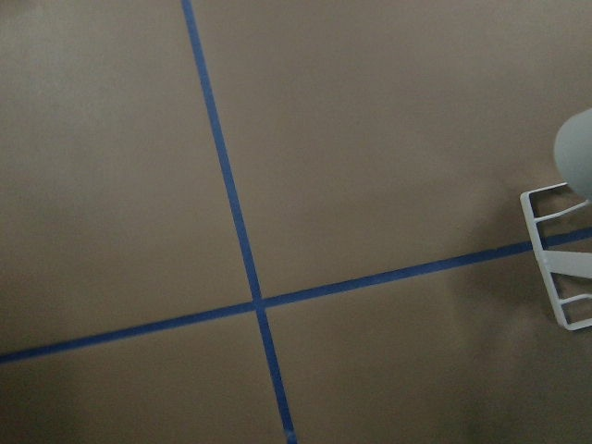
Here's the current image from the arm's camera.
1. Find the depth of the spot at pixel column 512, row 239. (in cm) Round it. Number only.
41
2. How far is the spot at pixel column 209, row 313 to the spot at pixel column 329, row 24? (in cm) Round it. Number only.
31
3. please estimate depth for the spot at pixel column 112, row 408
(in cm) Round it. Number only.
44
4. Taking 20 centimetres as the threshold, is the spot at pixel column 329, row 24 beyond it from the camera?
yes
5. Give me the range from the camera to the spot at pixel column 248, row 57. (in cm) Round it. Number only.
44
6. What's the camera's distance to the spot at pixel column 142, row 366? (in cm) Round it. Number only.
44
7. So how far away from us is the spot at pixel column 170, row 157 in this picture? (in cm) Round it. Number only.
44
